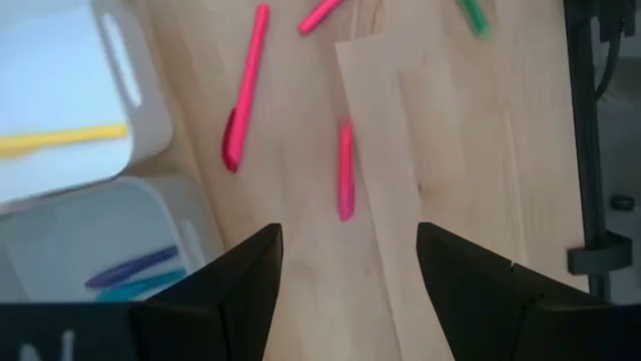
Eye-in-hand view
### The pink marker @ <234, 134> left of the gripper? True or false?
true

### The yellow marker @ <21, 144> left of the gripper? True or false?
true

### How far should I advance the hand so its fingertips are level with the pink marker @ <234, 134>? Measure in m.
approx. 0.17 m

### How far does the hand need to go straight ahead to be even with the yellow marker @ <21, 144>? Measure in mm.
approx. 160 mm

